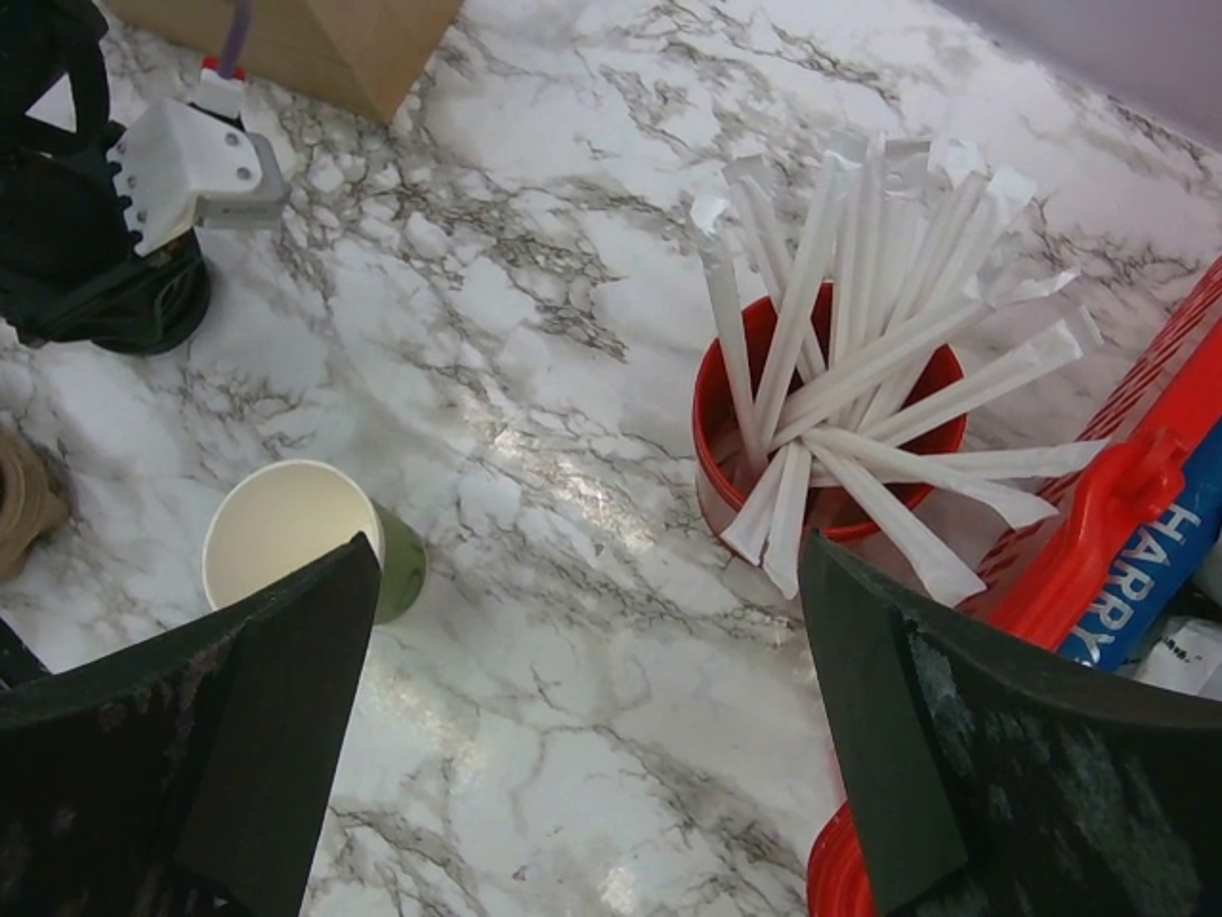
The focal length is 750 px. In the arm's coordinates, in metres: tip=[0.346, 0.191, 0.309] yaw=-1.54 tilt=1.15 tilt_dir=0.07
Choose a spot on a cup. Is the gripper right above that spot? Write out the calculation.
Cup: pixel (298, 507)
Where the gripper would land: (656, 635)
Gap right in the image: about -0.172 m
Gap up in the image: about 0.059 m
Image right, in the arm's axes = (cos(yaw), sin(yaw)) = (cos(-1.54), sin(-1.54)) = (0.031, -1.000)
Image up, in the arm's axes = (-sin(yaw), cos(yaw)) = (1.000, 0.031)
Move = gap right * image right + gap up * image up = -0.172 * (0.031, -1.000) + 0.059 * (1.000, 0.031) = (0.054, 0.174) m
New position = tip + move = (0.346, 0.191) + (0.054, 0.174) = (0.400, 0.365) m
Length of the move = sqrt(0.054^2 + 0.174^2) = 0.182 m
Lined up (within 0.02 m)? 0.182 >= 0.02, so no
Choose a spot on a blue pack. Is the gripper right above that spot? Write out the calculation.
Blue pack: pixel (1165, 553)
Where the gripper would land: (656, 635)
Gap right in the image: about 0.172 m
Gap up in the image: about 0.013 m
Image right, in the arm's axes = (cos(yaw), sin(yaw)) = (cos(-1.54), sin(-1.54)) = (0.031, -1.000)
Image up, in the arm's axes = (-sin(yaw), cos(yaw)) = (1.000, 0.031)
Move = gap right * image right + gap up * image up = 0.172 * (0.031, -1.000) + 0.013 * (1.000, 0.031) = (0.018, -0.172) m
New position = tip + move = (0.346, 0.191) + (0.018, -0.172) = (0.364, 0.019) m
Length of the move = sqrt(0.018^2 + (-0.172)^2) = 0.173 m
Lined up (within 0.02 m)? 0.173 >= 0.02, so no
